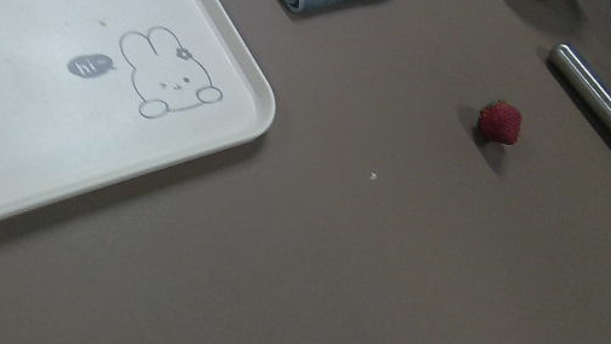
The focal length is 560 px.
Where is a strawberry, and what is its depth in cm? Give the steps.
Position in the image: (500, 117)
Endpoints: (495, 142), (503, 101)
Size in the image = √((503 − 495)² + (142 − 101)²) = 42 px
Real size ≈ 3.1 cm
Depth = focal length × real size ÷ size in the image = 560 × 3.1 ÷ 42 = 41.3 cm
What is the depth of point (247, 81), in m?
0.377
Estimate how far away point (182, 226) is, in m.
0.312
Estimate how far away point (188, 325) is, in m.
0.288
